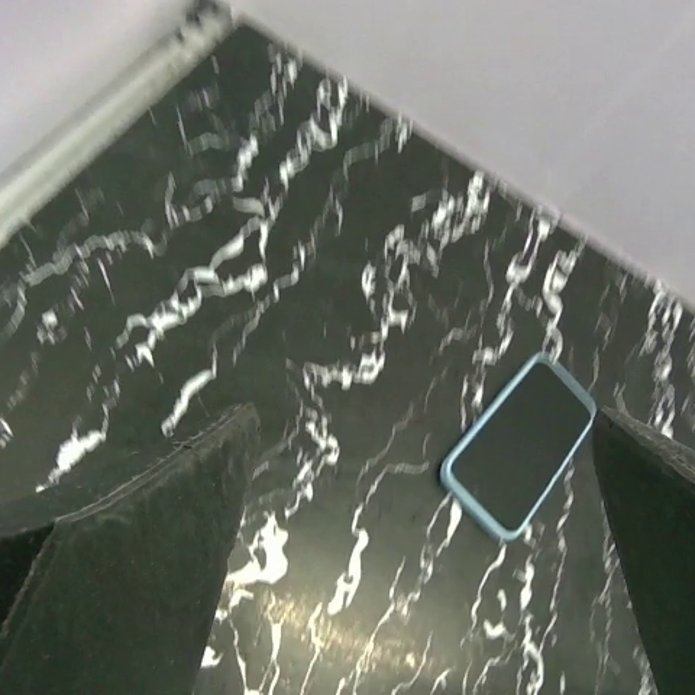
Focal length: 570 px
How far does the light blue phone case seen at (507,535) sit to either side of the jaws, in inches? 2.3 in to the right
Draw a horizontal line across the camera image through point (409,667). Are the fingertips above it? yes
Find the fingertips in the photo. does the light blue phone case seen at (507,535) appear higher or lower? lower
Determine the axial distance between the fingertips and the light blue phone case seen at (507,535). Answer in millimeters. about 80 mm
